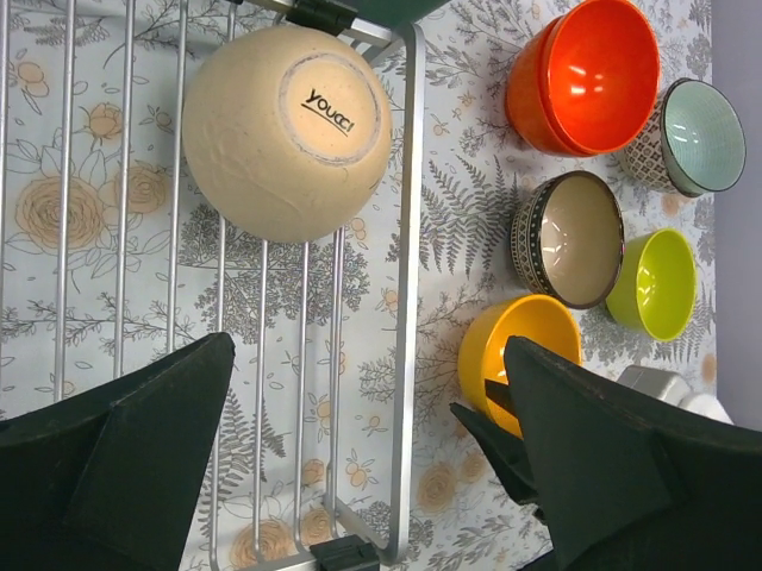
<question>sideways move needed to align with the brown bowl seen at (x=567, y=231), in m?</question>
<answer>Right: 0.173 metres</answer>
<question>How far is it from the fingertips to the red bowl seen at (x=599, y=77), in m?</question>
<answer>~0.356 metres</answer>
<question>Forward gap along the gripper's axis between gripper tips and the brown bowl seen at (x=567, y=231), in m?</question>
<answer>~0.223 metres</answer>
